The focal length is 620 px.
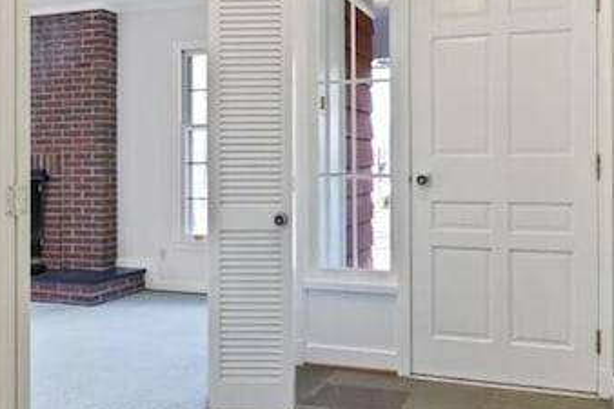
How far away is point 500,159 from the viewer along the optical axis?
3.00m

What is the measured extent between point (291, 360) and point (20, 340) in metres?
1.44

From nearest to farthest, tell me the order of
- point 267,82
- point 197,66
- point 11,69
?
1. point 11,69
2. point 267,82
3. point 197,66

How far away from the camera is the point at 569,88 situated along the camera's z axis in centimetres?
284

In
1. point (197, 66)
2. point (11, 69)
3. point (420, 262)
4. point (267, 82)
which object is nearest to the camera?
point (11, 69)

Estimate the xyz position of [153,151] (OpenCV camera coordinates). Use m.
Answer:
(-1.38, -0.49, 5.72)

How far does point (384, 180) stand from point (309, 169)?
42 cm

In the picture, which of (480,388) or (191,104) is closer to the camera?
(480,388)

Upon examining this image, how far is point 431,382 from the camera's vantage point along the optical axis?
10.4ft

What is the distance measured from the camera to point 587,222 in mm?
2863

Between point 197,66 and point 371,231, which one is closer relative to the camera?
point 371,231

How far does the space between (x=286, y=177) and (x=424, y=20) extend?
1133 millimetres

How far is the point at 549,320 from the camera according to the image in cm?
298

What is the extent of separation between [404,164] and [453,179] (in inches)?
10.5

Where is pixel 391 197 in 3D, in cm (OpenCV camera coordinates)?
(45, -4, 326)

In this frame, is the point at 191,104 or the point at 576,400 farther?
the point at 191,104

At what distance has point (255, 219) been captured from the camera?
2.74 m

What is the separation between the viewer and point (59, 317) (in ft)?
15.8

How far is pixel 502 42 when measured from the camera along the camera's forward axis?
9.66 ft

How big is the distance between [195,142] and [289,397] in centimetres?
334

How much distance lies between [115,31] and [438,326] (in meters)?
4.17

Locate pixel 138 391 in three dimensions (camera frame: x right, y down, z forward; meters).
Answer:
(-0.81, 0.90, 3.16)

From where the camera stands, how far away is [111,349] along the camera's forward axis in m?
3.89
